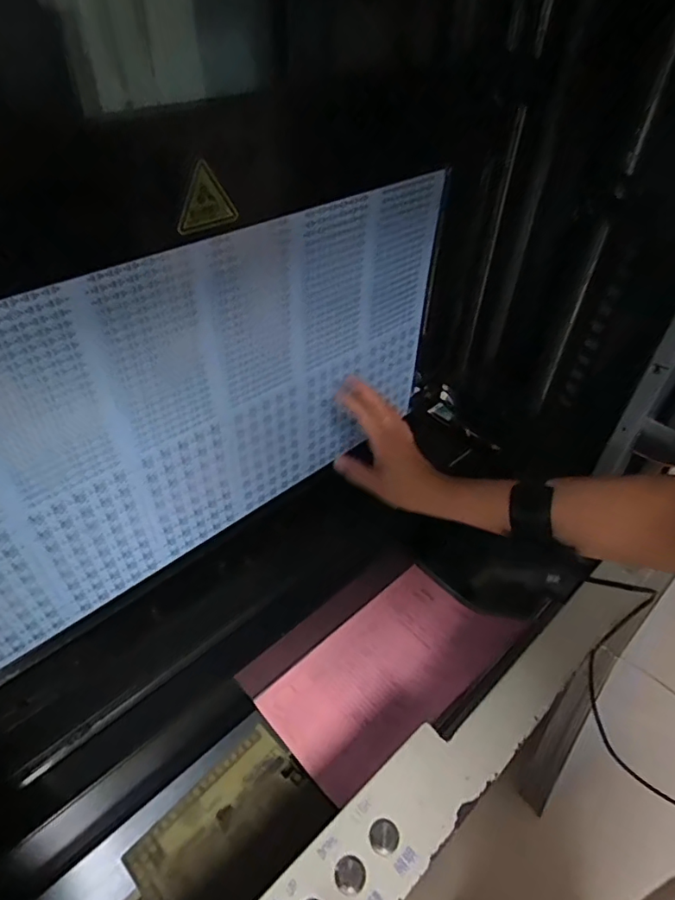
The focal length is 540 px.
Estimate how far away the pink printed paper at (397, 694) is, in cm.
69.7
